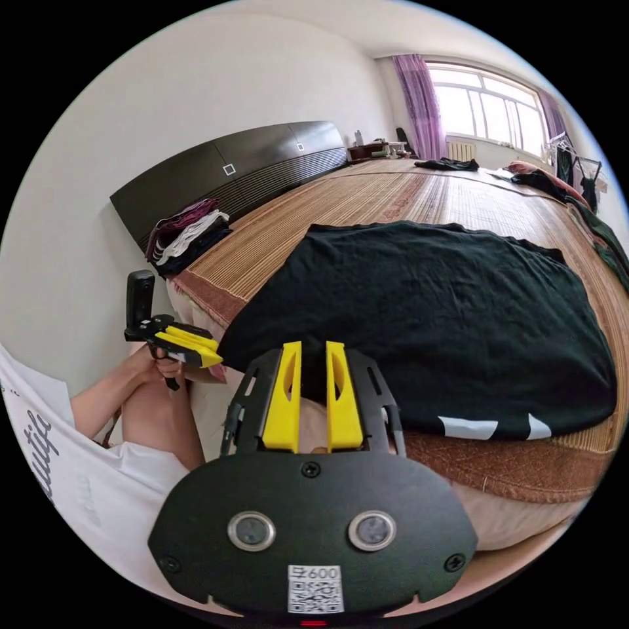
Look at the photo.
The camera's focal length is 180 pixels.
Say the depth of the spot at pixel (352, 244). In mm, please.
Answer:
529 millimeters
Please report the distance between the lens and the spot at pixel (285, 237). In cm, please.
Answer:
73.7 centimeters
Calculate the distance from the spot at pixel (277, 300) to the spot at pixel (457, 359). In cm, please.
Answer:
39.3 centimeters
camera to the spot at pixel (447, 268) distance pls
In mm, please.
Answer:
363 millimeters
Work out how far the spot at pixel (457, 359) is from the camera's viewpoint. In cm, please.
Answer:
24.0 centimeters
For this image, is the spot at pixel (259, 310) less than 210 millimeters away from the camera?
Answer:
no
